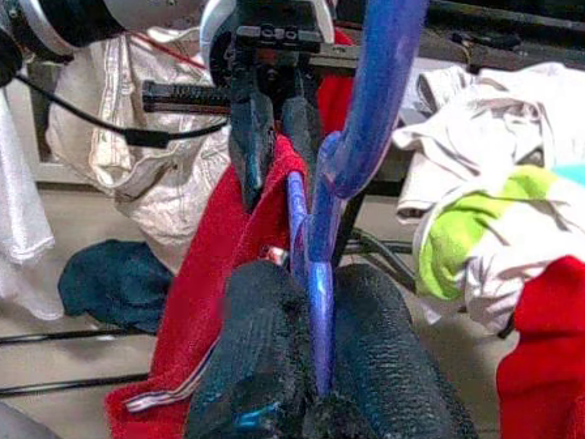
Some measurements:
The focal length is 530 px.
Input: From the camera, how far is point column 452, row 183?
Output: 0.672 metres
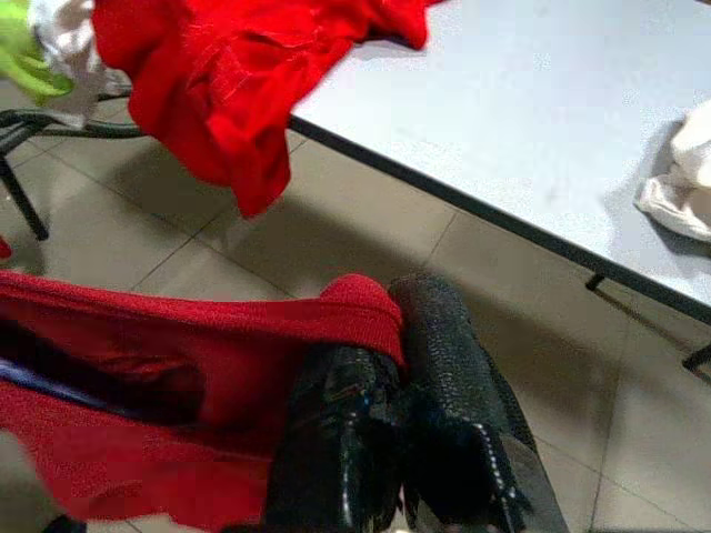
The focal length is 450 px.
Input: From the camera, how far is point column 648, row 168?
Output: 0.425 metres
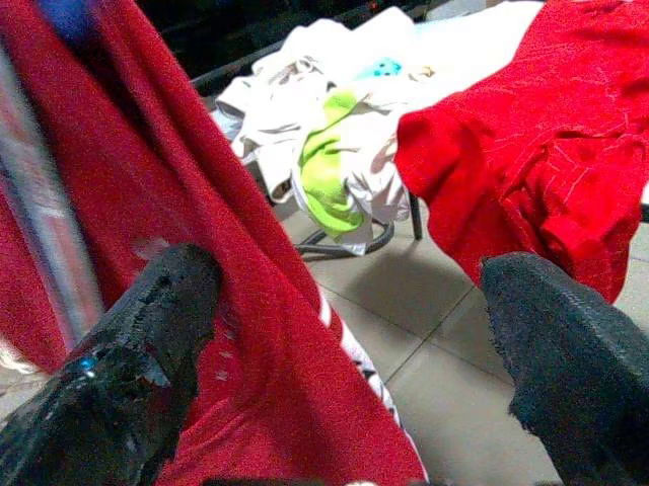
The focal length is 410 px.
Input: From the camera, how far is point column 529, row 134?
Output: 0.344 metres
